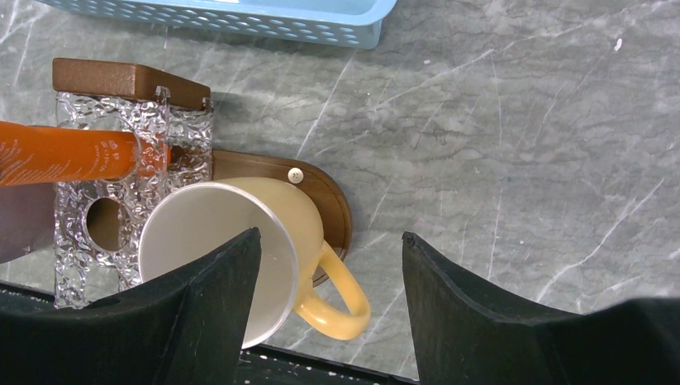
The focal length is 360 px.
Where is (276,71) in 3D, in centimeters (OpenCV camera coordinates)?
(-5.0, -9.5, 28.2)

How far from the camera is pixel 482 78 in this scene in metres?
0.260

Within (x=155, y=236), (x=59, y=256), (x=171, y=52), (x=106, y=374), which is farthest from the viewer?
(x=171, y=52)

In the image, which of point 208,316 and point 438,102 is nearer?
point 208,316

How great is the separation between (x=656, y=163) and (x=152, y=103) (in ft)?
1.105

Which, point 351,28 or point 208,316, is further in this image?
point 351,28

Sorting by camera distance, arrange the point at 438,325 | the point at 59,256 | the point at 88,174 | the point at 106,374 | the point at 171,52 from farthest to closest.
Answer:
the point at 171,52
the point at 59,256
the point at 88,174
the point at 438,325
the point at 106,374

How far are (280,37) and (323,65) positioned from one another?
0.038 m

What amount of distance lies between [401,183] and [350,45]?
4.29 inches

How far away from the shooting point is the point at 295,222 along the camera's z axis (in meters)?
0.178

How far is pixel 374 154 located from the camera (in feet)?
0.912

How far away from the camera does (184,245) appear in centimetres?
19.6

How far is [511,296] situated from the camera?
0.264 ft

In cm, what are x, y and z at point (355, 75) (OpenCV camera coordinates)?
(1.2, -8.9, 27.3)

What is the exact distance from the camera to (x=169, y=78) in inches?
8.60

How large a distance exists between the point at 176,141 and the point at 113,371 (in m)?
0.195

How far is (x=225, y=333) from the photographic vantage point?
106mm

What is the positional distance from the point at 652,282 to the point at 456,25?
237 millimetres

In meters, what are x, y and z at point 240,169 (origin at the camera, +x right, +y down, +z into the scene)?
(-0.074, -0.017, 0.267)

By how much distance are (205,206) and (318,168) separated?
0.097 m

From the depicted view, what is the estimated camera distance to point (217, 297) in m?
0.099

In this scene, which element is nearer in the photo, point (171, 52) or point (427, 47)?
point (427, 47)

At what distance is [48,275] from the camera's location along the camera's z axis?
1.110ft
